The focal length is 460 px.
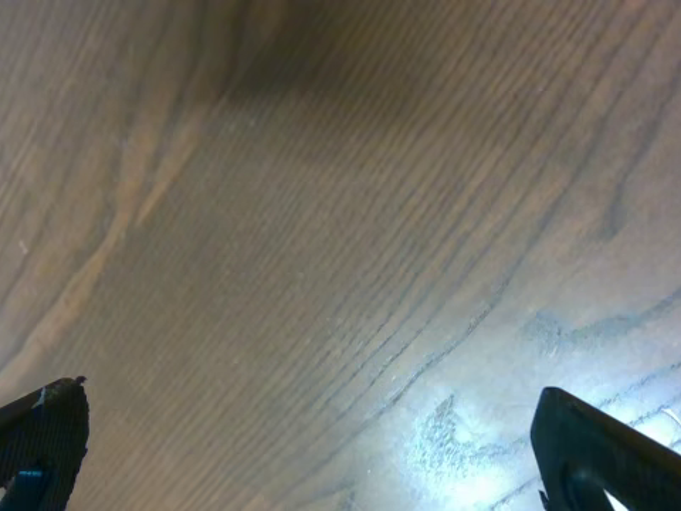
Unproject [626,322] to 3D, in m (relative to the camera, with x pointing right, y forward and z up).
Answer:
(0.124, 0.210, -0.029)

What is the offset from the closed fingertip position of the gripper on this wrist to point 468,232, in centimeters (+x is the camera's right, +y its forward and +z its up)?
(6.6, 12.2, 4.5)

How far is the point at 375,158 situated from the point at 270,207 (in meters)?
0.058

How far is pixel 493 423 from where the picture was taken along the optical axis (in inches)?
8.92

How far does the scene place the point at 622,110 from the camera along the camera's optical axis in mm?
199

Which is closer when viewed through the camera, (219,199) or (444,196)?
(444,196)

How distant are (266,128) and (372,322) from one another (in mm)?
110

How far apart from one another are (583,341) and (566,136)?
0.297 feet

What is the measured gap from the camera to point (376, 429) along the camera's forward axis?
9.37 inches

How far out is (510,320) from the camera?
219 millimetres

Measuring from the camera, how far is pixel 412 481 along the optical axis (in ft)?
0.782

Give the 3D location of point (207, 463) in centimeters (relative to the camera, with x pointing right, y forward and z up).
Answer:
(-7.7, 26.0, -12.0)

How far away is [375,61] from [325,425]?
18.3 centimetres

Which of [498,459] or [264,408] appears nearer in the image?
[498,459]

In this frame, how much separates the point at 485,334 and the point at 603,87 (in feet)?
0.383

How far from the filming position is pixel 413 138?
21.5cm

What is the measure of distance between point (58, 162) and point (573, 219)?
0.271 metres

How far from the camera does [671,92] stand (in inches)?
7.67

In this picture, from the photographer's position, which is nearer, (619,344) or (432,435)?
(619,344)

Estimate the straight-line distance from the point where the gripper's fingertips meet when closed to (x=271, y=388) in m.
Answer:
0.159

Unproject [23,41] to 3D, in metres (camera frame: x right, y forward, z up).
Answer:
(-0.182, 0.248, 0.123)

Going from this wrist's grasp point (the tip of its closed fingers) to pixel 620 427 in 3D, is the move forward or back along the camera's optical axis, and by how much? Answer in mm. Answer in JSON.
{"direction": "back", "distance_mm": 18}

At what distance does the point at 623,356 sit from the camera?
21.2cm

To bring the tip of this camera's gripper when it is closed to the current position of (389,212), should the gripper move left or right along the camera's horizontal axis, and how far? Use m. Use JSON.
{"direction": "right", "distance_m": 0.030}

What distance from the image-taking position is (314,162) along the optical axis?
22.5 cm
